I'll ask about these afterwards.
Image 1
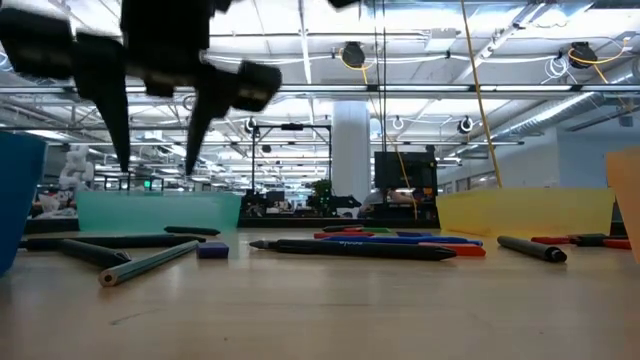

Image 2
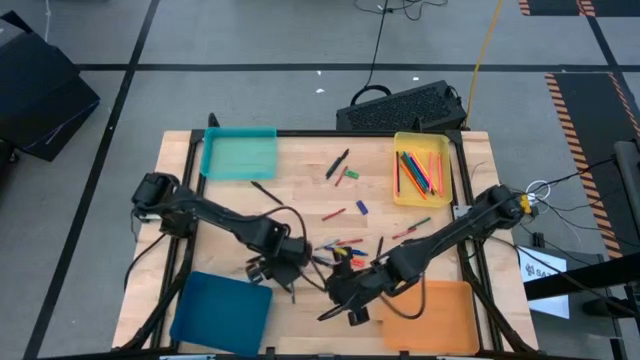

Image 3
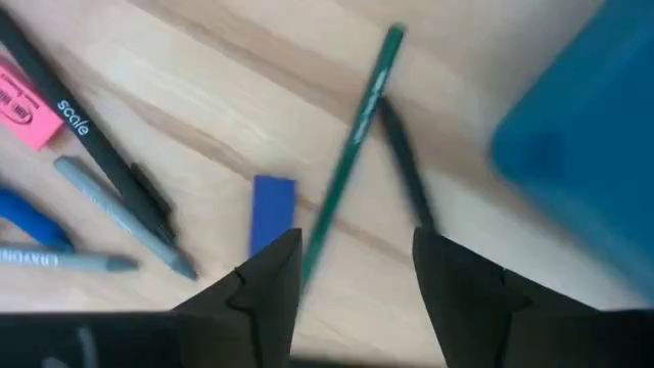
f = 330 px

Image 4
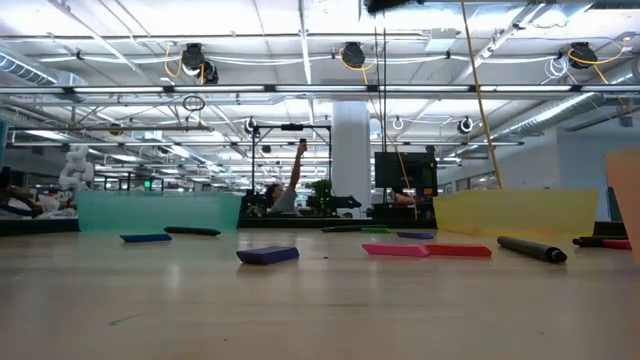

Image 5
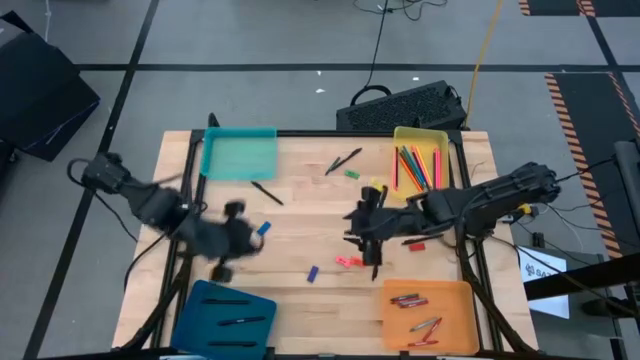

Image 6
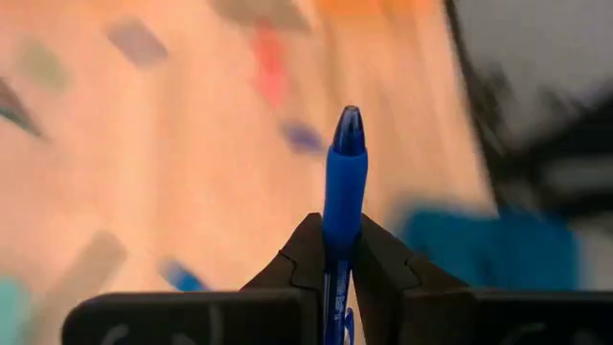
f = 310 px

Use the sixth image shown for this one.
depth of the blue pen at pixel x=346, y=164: 3.1 inches.
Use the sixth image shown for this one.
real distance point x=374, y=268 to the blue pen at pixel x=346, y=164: 1.0 inches.
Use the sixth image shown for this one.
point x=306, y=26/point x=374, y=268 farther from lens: Point x=306, y=26.
